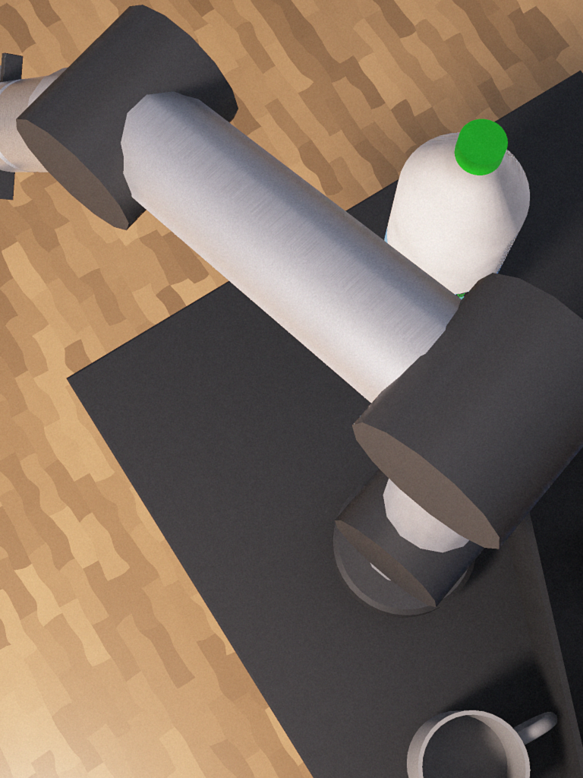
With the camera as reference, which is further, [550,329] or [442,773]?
[442,773]

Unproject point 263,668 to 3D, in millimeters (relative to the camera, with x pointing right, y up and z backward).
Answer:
(-22, -218, -991)

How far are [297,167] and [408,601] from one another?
934 mm

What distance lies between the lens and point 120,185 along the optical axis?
686mm

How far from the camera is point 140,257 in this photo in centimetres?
173.7

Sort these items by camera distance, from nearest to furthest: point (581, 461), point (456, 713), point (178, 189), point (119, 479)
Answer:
point (178, 189)
point (456, 713)
point (581, 461)
point (119, 479)

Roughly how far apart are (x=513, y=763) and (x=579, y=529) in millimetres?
193

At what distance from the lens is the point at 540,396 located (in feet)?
1.780

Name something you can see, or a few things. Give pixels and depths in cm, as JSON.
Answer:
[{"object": "mug", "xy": [474, 745], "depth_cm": 97.6}]

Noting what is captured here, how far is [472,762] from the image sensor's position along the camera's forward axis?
3.190 ft

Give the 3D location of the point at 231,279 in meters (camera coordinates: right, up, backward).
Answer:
(-0.031, 0.056, -0.649)

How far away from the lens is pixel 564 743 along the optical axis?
942mm

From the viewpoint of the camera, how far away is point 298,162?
5.826 feet

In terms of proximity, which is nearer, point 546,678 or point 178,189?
point 178,189

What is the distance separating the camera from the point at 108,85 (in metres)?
0.681

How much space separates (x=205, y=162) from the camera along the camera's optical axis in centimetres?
65.0

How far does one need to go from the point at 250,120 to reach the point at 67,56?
0.910 feet

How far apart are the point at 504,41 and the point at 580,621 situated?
3.523 feet
